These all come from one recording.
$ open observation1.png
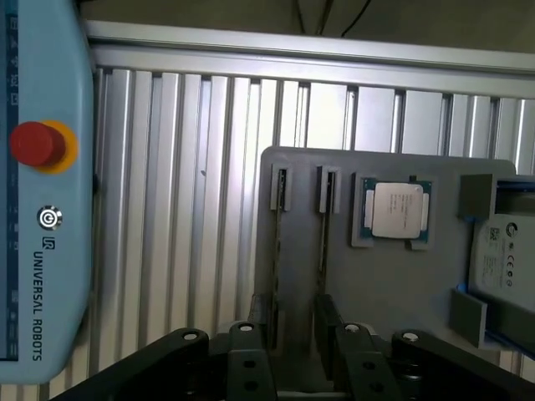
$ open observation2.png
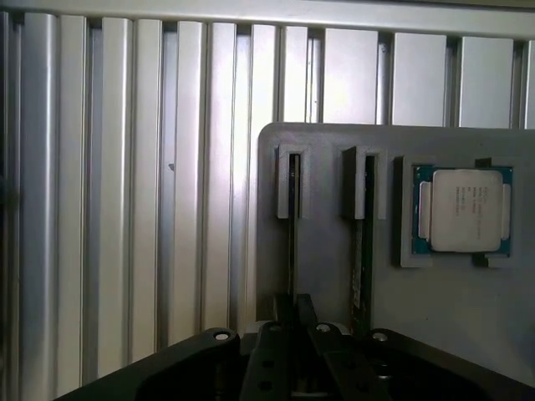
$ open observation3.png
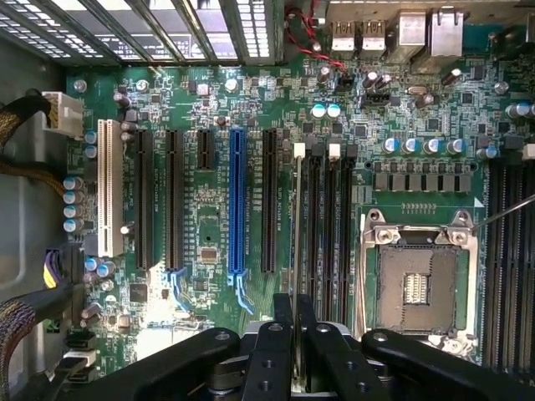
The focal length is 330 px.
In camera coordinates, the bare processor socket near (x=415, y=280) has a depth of 21.0cm.
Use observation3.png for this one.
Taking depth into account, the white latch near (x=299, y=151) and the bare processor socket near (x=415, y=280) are 11.2cm apart.
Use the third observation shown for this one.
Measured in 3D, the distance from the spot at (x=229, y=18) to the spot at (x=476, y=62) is 15.9cm.
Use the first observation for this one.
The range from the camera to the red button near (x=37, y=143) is 20.8cm.
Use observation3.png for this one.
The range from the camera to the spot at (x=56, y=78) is 21.2cm.
